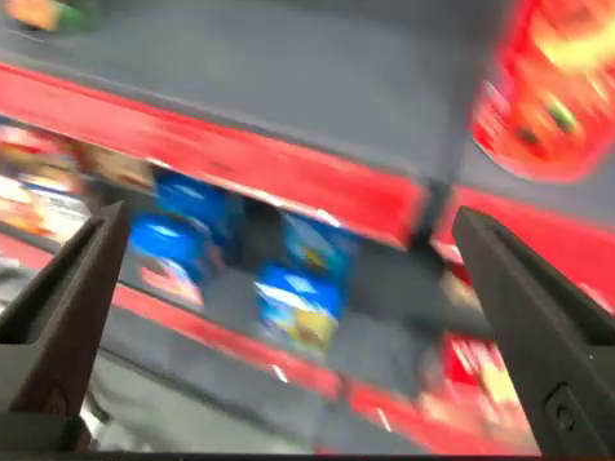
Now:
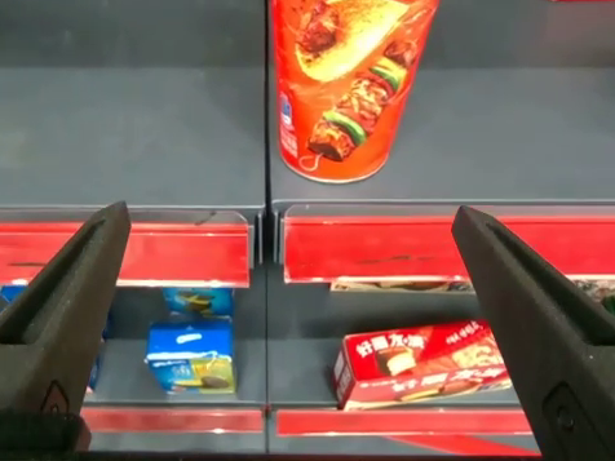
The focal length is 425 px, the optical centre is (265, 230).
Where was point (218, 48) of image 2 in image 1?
[436, 17]
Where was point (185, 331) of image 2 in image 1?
[299, 277]
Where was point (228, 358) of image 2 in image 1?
[330, 317]
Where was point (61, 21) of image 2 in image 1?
out of view
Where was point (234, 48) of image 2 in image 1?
[452, 20]
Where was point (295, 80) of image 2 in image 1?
[531, 61]
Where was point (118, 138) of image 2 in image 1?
[322, 79]
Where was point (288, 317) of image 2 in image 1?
[396, 301]
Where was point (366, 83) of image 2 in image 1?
[611, 81]
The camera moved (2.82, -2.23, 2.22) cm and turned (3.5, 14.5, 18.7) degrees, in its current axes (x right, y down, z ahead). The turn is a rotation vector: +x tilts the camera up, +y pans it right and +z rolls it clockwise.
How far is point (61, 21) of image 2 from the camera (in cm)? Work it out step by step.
In image 1: out of view, so can't triangulate
Depth ~ 36.8 cm
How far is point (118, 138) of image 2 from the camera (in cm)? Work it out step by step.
In image 1: (322, 79)
Lens distortion: small
Corrected for the turn = (322, 79) rotated by (-3.5, -14.5, -18.7) degrees = (169, 113)
Shift in x = 169 - 118 = 51 px
Pixels from centre = 169 - 265 = -96 px
Depth = (focal length * move right - pixels from centre * move ahead) / shift = (425 * 2.82 - (-96) * 2.22) / 51 = (1198.5 - (-213.12)) / 51 = 1411.62 / 51 = 27.7 cm
